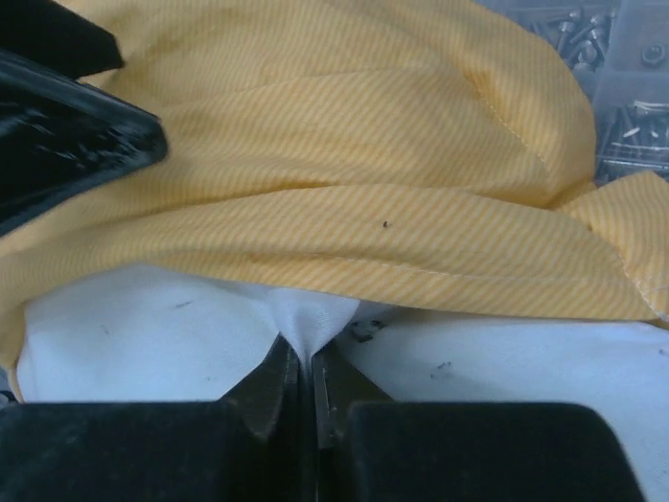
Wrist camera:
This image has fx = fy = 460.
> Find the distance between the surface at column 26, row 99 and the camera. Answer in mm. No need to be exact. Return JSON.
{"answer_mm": 101}
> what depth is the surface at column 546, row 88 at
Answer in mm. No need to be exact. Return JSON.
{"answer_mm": 158}
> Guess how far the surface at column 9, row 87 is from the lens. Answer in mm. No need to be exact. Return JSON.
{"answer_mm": 97}
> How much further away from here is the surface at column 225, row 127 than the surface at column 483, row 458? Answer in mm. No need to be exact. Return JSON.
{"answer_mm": 120}
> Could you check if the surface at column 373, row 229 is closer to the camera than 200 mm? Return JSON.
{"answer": true}
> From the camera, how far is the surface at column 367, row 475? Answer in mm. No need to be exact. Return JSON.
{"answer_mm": 32}
